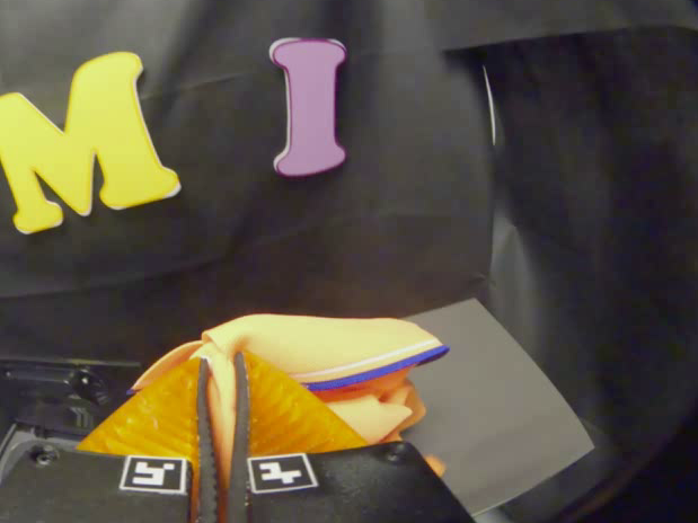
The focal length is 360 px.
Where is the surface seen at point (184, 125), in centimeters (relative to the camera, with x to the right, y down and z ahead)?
(-26.5, -26.1, 52.0)

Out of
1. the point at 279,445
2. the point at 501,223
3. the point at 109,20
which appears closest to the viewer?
the point at 279,445

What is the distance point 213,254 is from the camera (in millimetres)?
657

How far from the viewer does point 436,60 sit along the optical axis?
1.917 feet

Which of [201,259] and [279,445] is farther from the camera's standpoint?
[201,259]

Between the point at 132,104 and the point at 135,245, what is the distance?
30.2 cm

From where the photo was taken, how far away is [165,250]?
0.617 metres

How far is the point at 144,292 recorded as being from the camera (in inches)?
25.35

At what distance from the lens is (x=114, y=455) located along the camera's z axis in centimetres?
6.4

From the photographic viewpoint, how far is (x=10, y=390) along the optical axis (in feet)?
1.103

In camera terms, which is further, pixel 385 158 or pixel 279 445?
pixel 385 158

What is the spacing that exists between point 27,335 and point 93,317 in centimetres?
21.3

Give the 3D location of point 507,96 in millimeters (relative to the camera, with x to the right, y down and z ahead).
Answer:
(329, -320, 566)

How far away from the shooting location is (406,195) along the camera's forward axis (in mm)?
716

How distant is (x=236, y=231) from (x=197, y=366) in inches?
21.88

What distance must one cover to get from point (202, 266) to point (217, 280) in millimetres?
46

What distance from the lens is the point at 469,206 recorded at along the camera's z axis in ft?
2.439

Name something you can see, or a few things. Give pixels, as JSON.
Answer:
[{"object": "flat grey panel", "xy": [498, 411]}]
